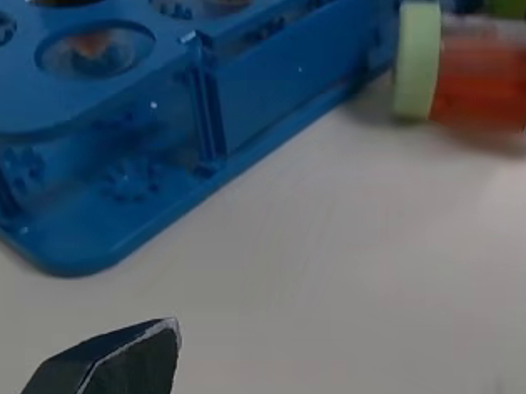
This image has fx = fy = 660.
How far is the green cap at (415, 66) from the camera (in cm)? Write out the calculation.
Actual size ≈ 3.5 cm
Endpoints: (411, 119), (422, 3)
Apparent size = √((422 - 411)² + (119 - 3)²) = 117 px
Depth = focal length × actual size / apparent size = 660 × 3.5 / 117 = 19.7 cm
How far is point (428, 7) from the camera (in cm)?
20.1
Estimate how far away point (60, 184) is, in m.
0.19
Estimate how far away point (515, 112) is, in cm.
20.5
